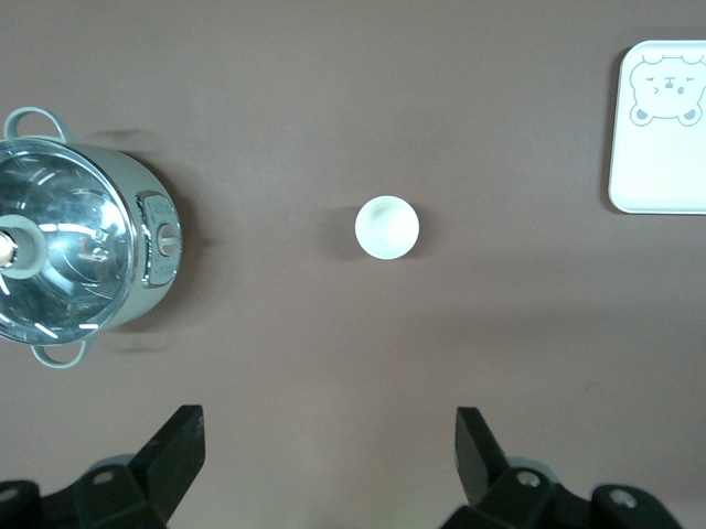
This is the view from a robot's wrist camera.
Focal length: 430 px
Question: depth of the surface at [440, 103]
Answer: around 0.58 m

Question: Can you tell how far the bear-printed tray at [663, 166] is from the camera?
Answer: around 0.57 m

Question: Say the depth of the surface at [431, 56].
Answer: around 0.57 m

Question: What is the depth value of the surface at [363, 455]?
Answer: around 0.65 m

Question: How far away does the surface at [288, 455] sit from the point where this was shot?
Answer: around 0.66 m

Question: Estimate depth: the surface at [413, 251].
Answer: around 0.61 m

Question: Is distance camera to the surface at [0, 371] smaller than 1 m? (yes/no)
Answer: yes

